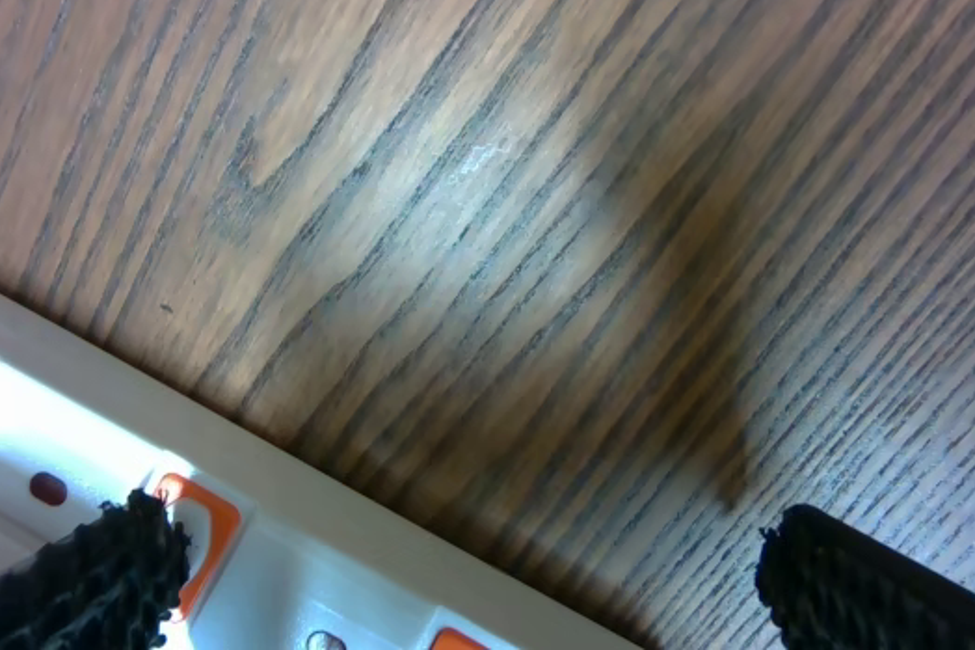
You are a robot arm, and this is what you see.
[request] Determine whether the white power strip at (x=34, y=418) is within 4 inches of the end-effector fingertips. Write 1 for yes and 0 for no.
[reply] 1
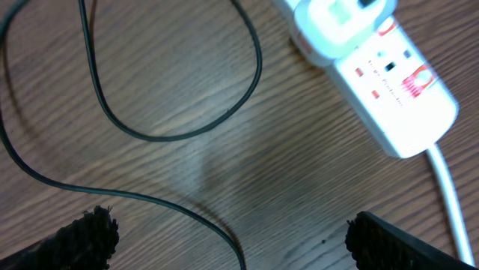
[request] Determine whether the white power strip at (x=352, y=40) is within 2.5 inches of the end-effector fingertips. Write 1 for yes and 0 for no.
[reply] 0
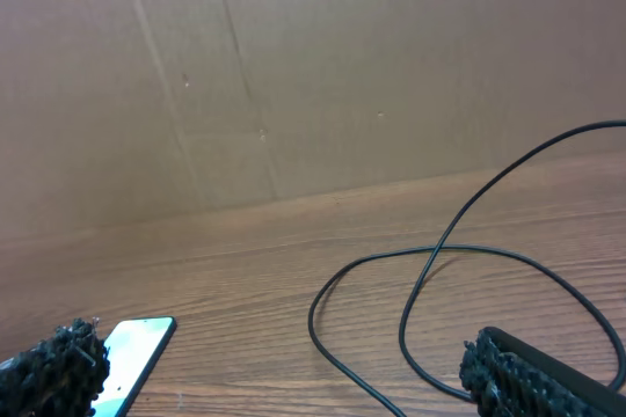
[request] Determine whether the phone at (x=136, y=342) is within 20 inches of the end-effector fingertips. Write 1 for yes and 0 for no.
[reply] 1
